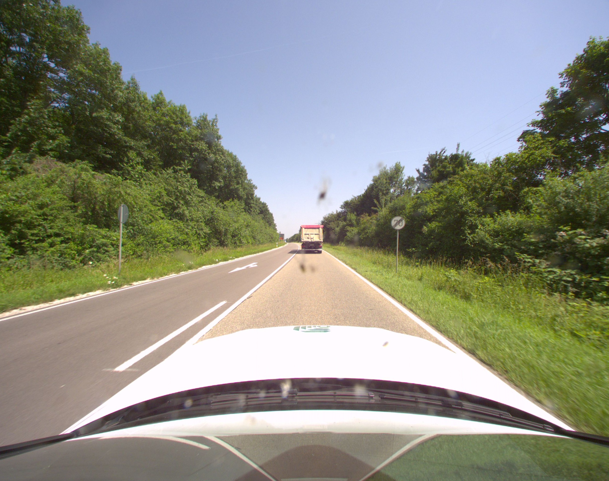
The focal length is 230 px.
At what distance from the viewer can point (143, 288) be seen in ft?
23.8

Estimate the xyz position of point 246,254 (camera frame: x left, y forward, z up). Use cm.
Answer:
(646, 2368, -162)

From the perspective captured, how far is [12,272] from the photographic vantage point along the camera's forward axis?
6.98 metres

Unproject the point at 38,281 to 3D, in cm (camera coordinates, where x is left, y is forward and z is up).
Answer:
(863, 727, -133)

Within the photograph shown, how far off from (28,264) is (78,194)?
669 centimetres

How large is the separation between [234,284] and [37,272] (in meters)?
6.94

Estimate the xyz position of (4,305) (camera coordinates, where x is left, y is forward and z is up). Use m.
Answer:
(6.68, 5.00, -1.44)

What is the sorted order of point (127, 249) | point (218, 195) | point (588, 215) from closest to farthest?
point (588, 215), point (127, 249), point (218, 195)

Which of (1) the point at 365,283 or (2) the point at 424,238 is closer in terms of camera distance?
(1) the point at 365,283

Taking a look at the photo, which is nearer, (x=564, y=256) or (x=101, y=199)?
(x=564, y=256)

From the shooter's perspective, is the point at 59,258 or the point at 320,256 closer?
the point at 59,258

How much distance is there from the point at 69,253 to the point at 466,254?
1802 cm

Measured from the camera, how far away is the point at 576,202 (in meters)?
7.27

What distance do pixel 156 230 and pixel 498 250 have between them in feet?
62.7

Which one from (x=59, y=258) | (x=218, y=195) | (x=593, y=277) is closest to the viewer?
(x=593, y=277)

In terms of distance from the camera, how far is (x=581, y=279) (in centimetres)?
549

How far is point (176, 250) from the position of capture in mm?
18923

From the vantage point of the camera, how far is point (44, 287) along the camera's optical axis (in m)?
6.33

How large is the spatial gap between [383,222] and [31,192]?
2435 cm

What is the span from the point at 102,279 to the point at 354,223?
41675 mm

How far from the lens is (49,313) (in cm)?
478

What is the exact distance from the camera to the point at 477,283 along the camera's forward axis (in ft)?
21.3

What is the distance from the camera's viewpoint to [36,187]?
1089 cm
